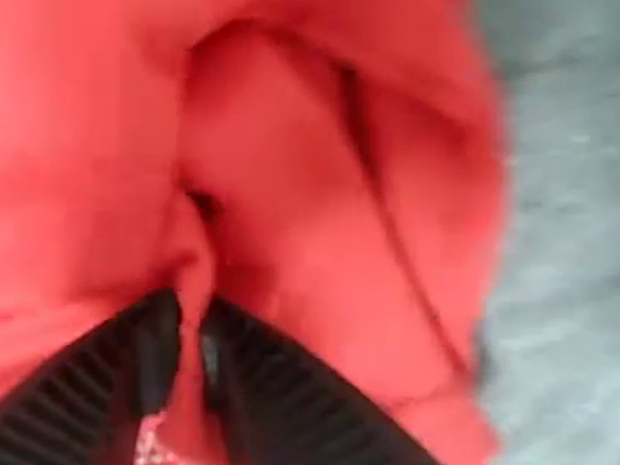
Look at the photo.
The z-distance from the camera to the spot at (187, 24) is 11.3 centimeters.
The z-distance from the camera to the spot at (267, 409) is 10.1 centimeters.
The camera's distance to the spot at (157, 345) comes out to 11.4 centimeters.
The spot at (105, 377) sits 10.5 centimeters from the camera.
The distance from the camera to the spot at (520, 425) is 17.8 centimeters.
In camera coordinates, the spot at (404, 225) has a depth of 13.9 centimeters.
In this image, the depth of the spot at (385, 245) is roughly 13.9 centimeters.
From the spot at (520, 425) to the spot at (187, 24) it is 11.9 centimeters.
